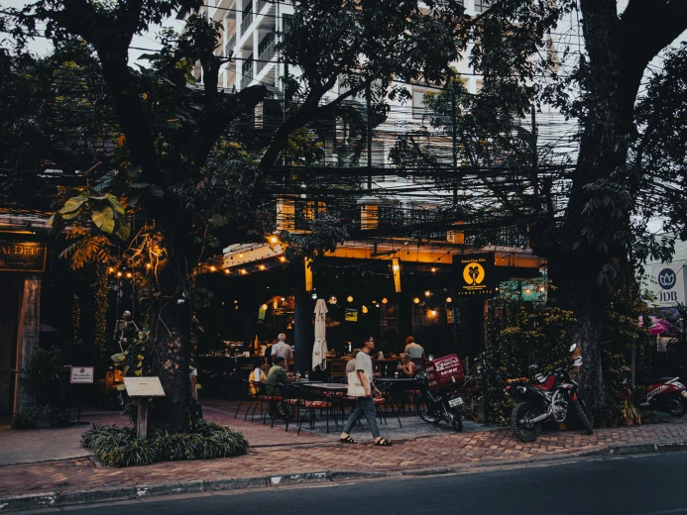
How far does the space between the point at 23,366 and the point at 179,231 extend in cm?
554

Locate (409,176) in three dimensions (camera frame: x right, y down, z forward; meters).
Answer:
(1.49, -1.81, 15.36)

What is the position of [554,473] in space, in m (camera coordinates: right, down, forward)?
(2.87, 2.94, 9.31)

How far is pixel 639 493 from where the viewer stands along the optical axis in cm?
775

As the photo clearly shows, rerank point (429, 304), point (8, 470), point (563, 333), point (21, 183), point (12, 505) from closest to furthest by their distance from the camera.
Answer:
point (12, 505)
point (8, 470)
point (21, 183)
point (563, 333)
point (429, 304)

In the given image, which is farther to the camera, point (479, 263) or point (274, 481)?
point (479, 263)

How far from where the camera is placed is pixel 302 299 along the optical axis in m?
20.1

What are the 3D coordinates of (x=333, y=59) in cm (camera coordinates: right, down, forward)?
(-16, -310, 1071)

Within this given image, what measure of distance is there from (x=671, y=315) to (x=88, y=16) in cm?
1913

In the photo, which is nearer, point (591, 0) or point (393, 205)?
point (591, 0)

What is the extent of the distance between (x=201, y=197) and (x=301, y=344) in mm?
10664

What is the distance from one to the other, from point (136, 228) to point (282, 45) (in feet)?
12.8

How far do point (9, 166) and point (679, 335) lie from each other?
1738 centimetres

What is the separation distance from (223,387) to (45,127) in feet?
35.9

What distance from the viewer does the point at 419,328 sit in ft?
94.3

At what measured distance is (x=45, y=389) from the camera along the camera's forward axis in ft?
44.8

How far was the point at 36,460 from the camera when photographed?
10.2 m

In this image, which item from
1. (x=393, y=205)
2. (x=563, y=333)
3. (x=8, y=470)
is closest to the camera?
(x=8, y=470)

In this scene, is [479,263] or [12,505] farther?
[479,263]

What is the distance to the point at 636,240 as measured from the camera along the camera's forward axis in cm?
1320

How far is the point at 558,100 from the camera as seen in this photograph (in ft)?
46.0

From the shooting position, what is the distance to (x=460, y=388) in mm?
15461

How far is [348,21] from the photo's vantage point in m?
10.1
